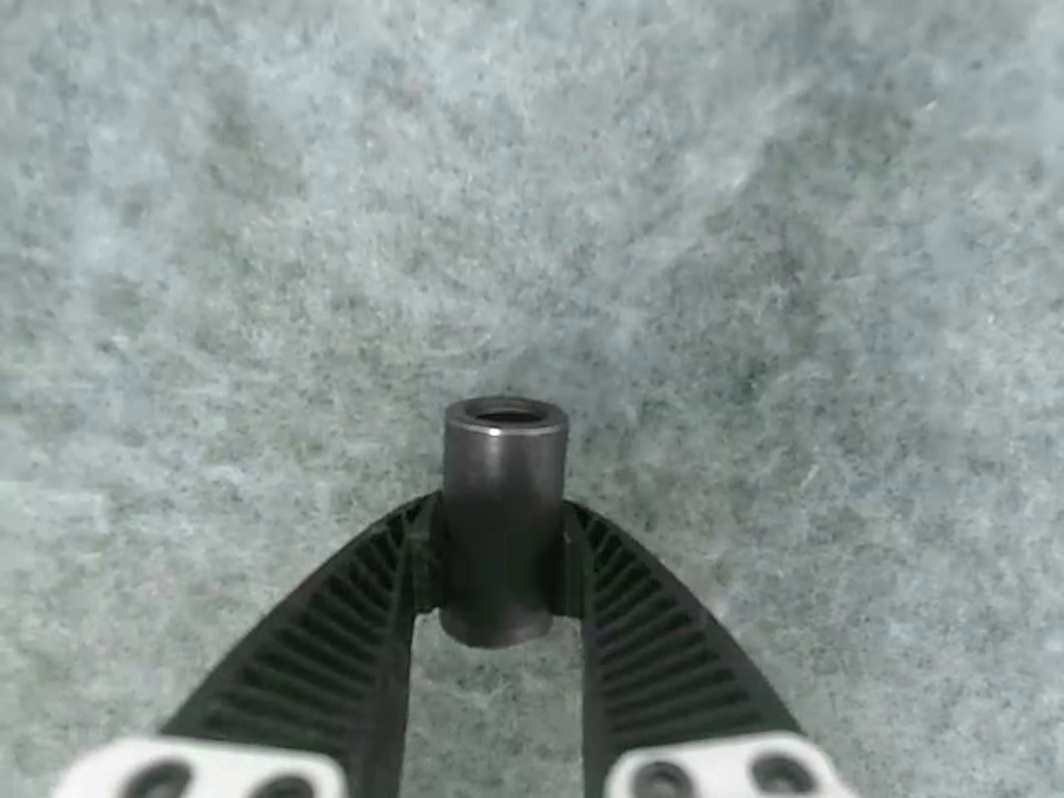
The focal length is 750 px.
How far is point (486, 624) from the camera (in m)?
0.116
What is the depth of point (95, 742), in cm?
12.8
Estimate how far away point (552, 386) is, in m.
0.133
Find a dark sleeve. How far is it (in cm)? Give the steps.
Location: (502, 501)
Edge pixels: (496, 648), (507, 395)
Size in the image = sqrt((507 - 496)^2 + (648 - 395)^2) = 253 px
True size: about 4.1 cm
Distance = focal length * true size / size in the image = 750 * 4.1 / 253 = 12.2 cm
